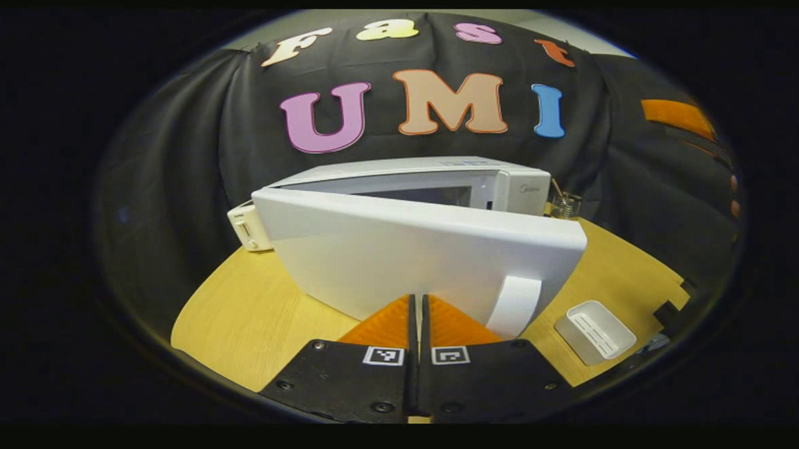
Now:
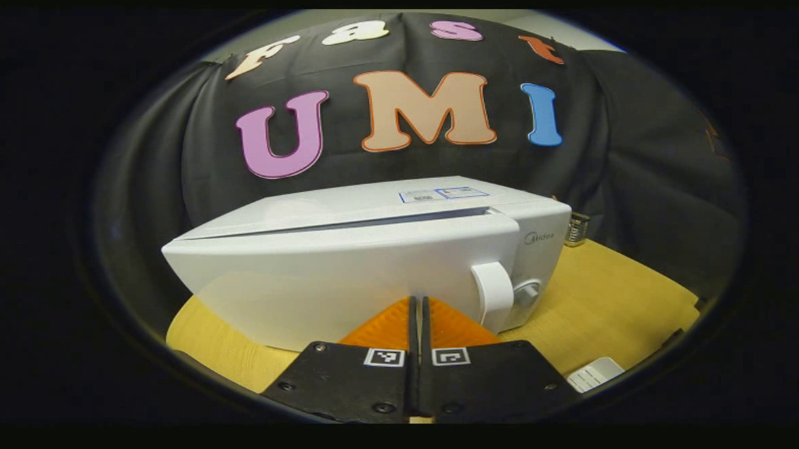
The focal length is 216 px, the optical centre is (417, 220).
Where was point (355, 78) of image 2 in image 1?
[394, 74]
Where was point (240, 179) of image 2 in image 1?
[279, 154]
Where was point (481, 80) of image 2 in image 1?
[498, 80]
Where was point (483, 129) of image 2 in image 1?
[496, 121]
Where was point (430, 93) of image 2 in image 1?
[455, 90]
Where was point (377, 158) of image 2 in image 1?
[409, 140]
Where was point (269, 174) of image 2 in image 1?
[312, 149]
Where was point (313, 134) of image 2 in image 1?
[356, 118]
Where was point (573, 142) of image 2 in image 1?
[575, 136]
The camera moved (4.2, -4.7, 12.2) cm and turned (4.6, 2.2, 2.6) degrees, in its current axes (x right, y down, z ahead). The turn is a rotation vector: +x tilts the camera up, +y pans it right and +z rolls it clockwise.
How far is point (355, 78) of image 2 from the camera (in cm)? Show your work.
In image 1: (394, 74)
Lens distortion: too large to triangulate
Depth by eye ≈ 42.5 cm
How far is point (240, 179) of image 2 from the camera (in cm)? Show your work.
In image 1: (279, 154)
Lens distortion: too large to triangulate
Depth by eye ≈ 46.2 cm
